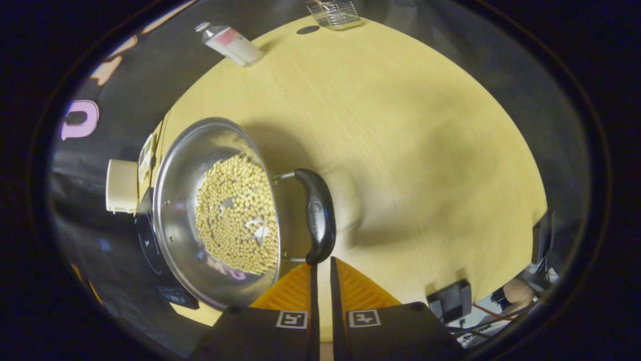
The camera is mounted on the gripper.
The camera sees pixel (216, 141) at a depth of 218 mm.
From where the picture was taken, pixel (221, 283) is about 208 mm away.
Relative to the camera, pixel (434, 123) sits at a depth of 177 mm.
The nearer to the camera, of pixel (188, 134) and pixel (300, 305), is pixel (300, 305).
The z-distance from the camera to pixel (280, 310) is 61 mm.
